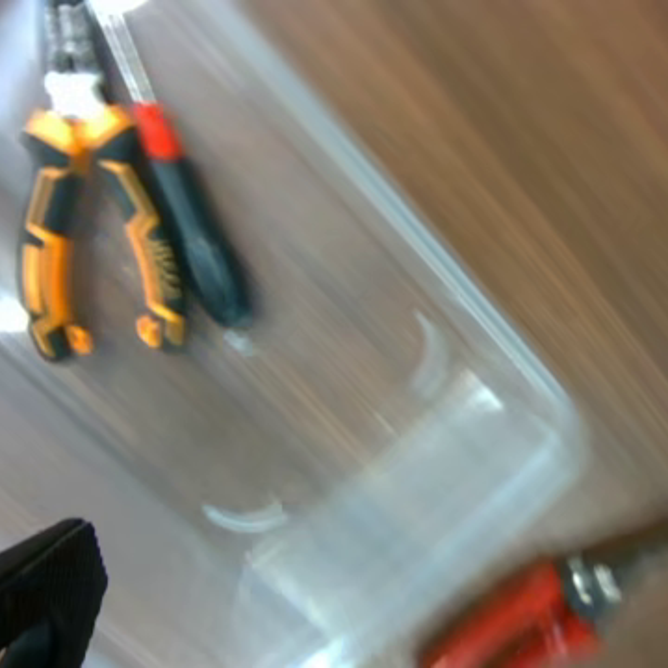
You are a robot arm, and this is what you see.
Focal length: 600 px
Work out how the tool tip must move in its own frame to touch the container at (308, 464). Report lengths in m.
Left: 0.043 m, then down: 0.110 m, then forward: 0.169 m.
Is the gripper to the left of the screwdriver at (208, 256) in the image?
No.
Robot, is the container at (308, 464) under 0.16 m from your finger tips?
No.
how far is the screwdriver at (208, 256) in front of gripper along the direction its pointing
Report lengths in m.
~0.170 m.
